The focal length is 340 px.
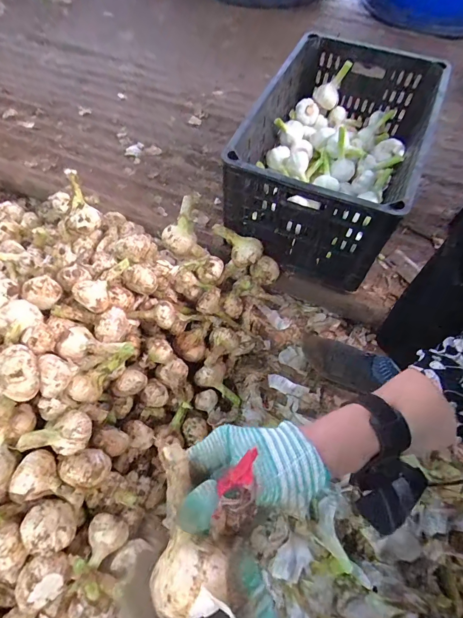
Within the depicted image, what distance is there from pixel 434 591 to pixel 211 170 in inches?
37.95

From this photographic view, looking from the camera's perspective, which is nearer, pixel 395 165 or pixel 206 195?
pixel 395 165

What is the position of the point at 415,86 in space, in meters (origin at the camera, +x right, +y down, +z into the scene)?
(0.419, -0.507, 0.767)

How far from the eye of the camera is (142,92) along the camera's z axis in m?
1.122

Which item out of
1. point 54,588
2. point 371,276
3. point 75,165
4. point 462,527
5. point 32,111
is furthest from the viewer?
point 32,111

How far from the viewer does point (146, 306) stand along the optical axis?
626mm

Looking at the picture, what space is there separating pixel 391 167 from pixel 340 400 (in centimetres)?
52.6

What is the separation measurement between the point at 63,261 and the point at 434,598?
78.2 centimetres

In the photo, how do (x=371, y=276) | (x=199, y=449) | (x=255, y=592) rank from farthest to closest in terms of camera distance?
(x=371, y=276)
(x=199, y=449)
(x=255, y=592)

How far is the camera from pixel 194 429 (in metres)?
0.593

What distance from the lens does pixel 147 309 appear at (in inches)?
24.29

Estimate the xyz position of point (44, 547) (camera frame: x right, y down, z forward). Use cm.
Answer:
(-22.3, 28.3, 40.1)

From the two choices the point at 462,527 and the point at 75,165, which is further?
the point at 75,165

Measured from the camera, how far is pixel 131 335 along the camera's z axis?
60.3 cm

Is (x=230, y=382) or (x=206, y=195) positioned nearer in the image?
(x=230, y=382)

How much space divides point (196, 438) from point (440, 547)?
0.401 meters

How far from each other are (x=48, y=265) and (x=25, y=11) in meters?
1.468

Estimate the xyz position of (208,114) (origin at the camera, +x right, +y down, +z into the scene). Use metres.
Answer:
(-0.071, -0.606, 1.048)

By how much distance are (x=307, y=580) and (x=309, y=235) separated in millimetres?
556

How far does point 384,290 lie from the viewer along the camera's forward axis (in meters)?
0.728

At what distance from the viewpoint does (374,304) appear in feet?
2.322

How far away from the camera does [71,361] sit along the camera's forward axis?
1.554ft

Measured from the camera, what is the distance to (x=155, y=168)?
3.009ft
